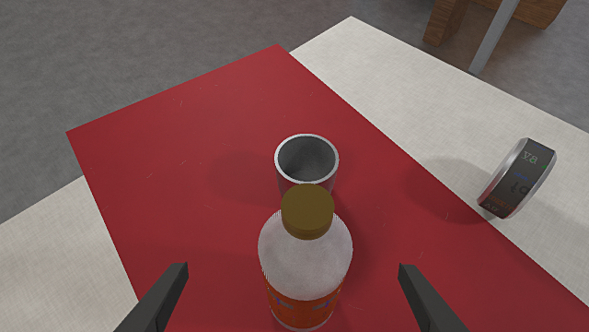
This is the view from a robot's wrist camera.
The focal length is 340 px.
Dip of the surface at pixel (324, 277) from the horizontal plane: 61 deg
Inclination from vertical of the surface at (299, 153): 3 deg
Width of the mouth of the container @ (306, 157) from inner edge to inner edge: 2.4 inches
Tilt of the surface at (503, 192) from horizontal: 68 deg
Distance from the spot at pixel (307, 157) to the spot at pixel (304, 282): 8.1 inches
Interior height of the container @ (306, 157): 2.3 inches
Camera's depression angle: 53 deg
